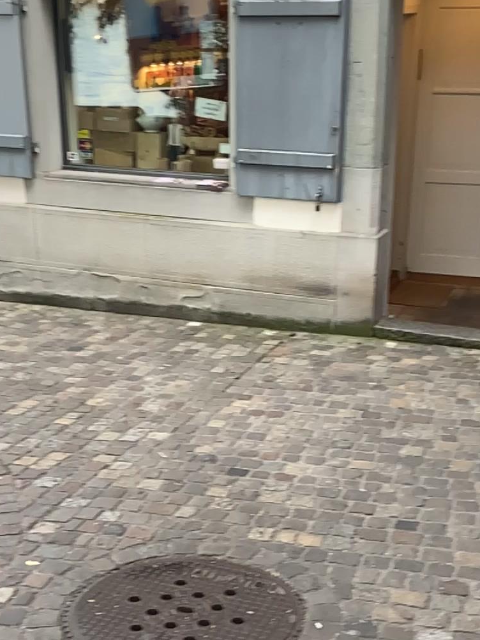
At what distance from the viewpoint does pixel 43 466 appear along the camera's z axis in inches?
166

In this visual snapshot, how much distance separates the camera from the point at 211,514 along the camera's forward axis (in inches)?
146

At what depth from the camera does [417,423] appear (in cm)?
460

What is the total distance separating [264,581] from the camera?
3214mm

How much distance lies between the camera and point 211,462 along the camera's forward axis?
4.22 meters

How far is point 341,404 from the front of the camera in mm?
4901

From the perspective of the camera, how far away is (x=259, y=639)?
2873mm

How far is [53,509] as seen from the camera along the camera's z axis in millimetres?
3796

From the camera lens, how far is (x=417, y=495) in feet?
12.6
